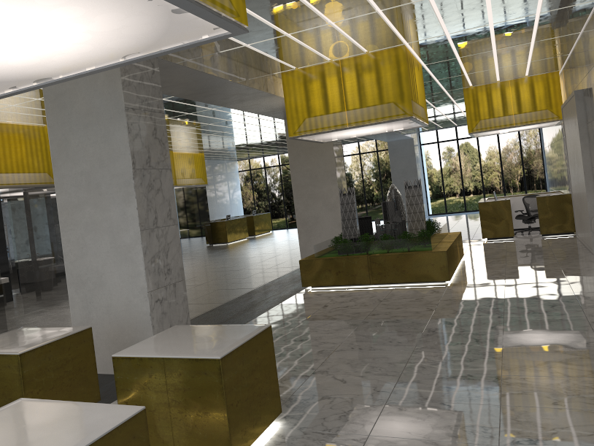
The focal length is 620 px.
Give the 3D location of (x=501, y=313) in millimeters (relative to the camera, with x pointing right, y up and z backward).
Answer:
(3620, -1670, -12898)

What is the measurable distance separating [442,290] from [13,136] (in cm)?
1262

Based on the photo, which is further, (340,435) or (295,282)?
(295,282)

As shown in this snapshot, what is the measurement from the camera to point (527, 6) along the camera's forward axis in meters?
14.4

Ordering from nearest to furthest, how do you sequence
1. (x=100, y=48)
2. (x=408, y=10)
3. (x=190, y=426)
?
1. (x=100, y=48)
2. (x=190, y=426)
3. (x=408, y=10)

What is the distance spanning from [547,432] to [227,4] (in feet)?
17.1

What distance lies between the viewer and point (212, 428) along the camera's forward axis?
619cm

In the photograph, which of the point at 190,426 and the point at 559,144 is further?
the point at 559,144

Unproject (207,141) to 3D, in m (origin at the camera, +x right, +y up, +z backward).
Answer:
(-4.52, 4.21, -32.03)

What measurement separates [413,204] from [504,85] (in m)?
9.23

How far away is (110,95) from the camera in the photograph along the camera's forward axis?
31.8 feet

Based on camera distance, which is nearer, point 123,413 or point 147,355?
point 123,413

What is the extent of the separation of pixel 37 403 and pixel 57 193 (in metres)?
5.95

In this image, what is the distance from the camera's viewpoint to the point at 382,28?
46.0ft

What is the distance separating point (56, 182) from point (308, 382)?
5.22 m

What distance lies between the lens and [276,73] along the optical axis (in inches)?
669

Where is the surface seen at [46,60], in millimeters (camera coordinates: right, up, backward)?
(-2254, 1500, -5364)

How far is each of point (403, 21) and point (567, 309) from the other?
6.31 metres

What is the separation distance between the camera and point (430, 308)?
1387cm

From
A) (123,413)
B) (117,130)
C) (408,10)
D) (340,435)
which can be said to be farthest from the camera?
(408,10)

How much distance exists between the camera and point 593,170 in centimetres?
1955

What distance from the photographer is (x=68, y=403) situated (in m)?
4.85

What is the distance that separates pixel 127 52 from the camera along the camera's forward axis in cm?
559
